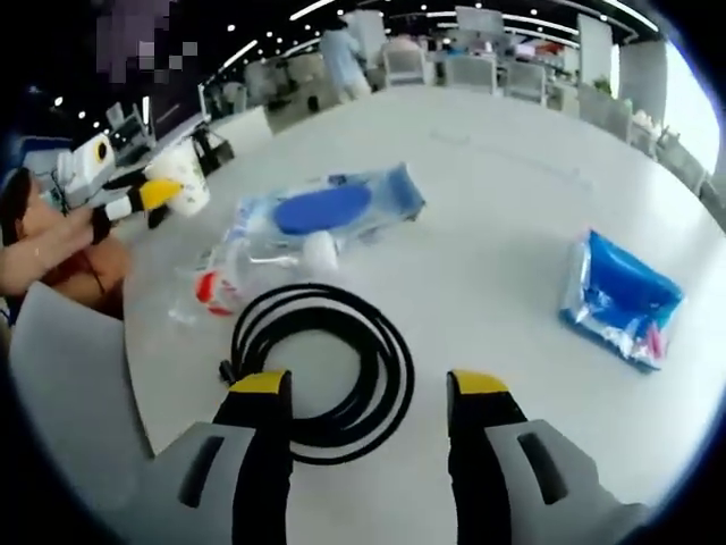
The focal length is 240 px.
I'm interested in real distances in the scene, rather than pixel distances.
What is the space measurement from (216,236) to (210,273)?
0.534ft

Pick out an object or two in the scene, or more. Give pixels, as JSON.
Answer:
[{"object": "cable", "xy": [321, 369]}]

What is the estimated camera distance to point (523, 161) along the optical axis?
27.3cm

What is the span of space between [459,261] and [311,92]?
17.348 ft

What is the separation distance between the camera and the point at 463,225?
20.8 cm

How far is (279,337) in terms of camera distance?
0.157 meters

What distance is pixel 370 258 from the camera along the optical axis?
0.201 m

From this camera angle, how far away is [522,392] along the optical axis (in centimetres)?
10.9

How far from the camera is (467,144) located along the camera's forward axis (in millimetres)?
322

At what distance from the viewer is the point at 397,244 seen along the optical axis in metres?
0.205

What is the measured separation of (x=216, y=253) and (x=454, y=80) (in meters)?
2.451

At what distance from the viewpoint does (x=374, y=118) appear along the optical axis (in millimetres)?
484

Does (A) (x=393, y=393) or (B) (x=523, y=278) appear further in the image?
(B) (x=523, y=278)

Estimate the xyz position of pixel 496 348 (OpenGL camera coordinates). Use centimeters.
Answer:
(8.2, -5.1, -13.2)

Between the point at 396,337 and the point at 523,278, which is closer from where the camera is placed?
the point at 396,337

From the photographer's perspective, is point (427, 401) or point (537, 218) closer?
point (427, 401)

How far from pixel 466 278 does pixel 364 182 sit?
0.163m

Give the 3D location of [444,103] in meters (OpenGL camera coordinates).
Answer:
(0.208, 0.448, -0.521)
